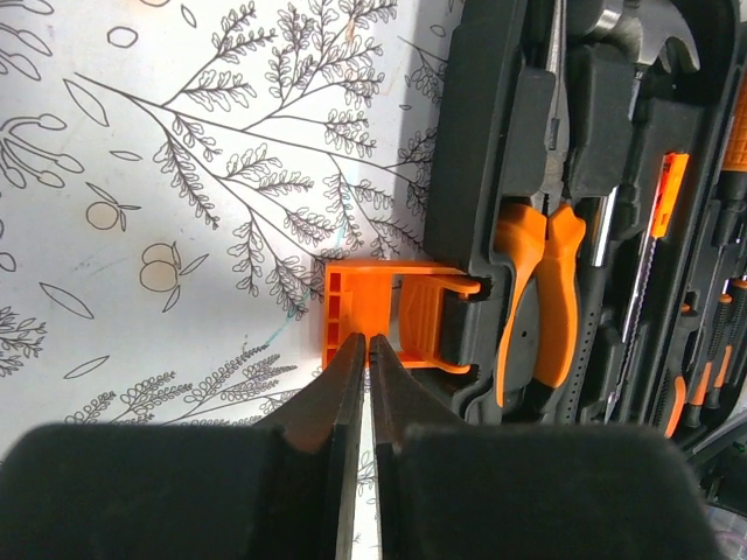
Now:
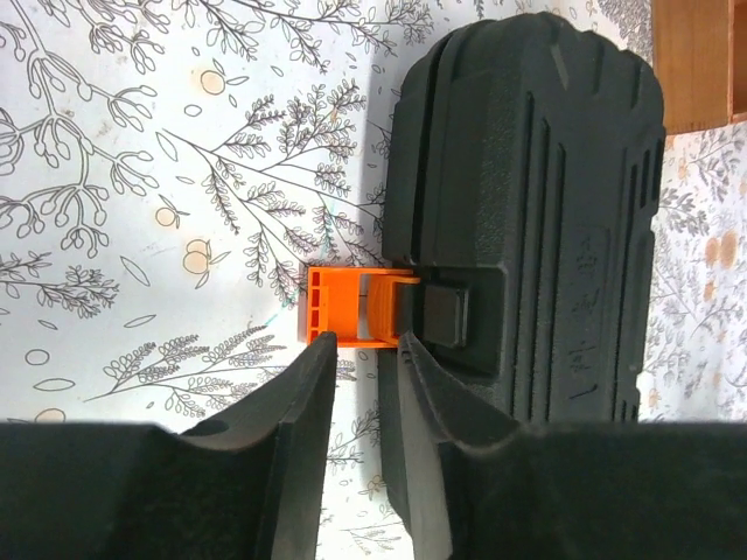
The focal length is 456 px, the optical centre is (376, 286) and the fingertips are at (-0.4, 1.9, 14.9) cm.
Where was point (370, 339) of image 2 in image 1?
[404, 354]
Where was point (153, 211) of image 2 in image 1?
[81, 210]
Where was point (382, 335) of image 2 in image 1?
[420, 351]
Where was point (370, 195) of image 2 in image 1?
[403, 151]
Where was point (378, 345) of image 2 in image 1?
[417, 365]
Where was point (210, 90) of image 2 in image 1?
[149, 0]
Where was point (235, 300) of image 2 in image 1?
[221, 319]
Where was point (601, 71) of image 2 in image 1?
out of view
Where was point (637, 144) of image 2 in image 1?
out of view
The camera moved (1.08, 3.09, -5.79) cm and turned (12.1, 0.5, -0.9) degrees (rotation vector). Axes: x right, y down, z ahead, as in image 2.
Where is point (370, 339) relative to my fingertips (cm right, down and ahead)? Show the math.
In image 1: (404, 354)
Lens distortion: small
With the camera's turn undone = (404, 354) rotated by (-12.1, -0.5, 0.9) degrees = (400, 458)
Disparity in y = 458 - 339 = 119 px
Pixels from centre = 458 - 286 = 172 px
Depth = (focal length × move down - pixels from centre × move ahead) / disparity = (456 × 3.09 - 172 × (-5.79)) / 119 = (1409.04 - (-995.88)) / 119 = 2404.92 / 119 = 20.2 cm
Right of the camera = (x - centre x) × depth / focal length = (370 - 376) × 20.2 / 456 = -0.3 cm
Down from the camera = (y - centre y) × depth / focal length = (339 - 286) × 20.2 / 456 = 2.3 cm
From the fingertips = (right, down, depth) - fingertips = (-0.3, 2.3, 20.2) - (-0.4, 1.9, 14.9) = (0.1, 0.4, 5.3) cm
Would the fingertips close on that exact spot? no
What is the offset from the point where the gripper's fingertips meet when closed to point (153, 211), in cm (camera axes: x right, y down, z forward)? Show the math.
In image 1: (81, 210)
Lens distortion: small
With the camera's turn undone = (81, 210) rotated by (-12.1, -0.5, 0.9) degrees = (80, 302)
Disparity in y = 302 - 211 = 91 px
Pixels from centre = 302 - 286 = 16 px
Depth = (focal length × move down - pixels from centre × move ahead) / disparity = (456 × 3.09 - 16 × (-5.79)) / 91 = (1409.04 - (-92.64)) / 91 = 1501.68 / 91 = 16.5 cm
Right of the camera = (x - centre x) × depth / focal length = (153 - 376) × 16.5 / 456 = -8.1 cm
Down from the camera = (y - centre y) × depth / focal length = (211 - 286) × 16.5 / 456 = -2.7 cm
From the fingertips = (right, down, depth) - fingertips = (-8.1, -2.7, 16.5) - (-0.4, 1.9, 14.9) = (-7.7, -4.6, 1.6) cm
Would the fingertips close on that exact spot? no
